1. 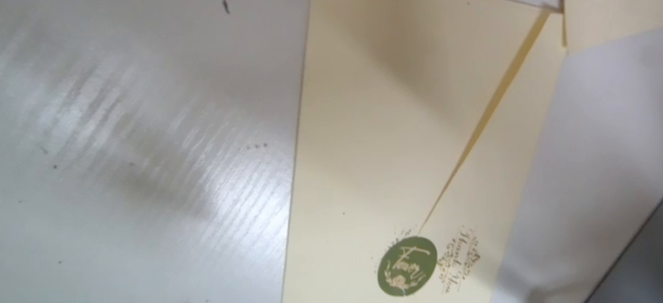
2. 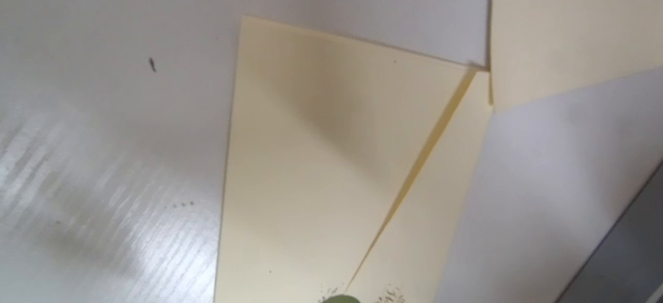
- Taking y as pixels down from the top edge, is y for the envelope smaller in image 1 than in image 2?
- Yes.
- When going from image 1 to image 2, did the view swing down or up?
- Up.
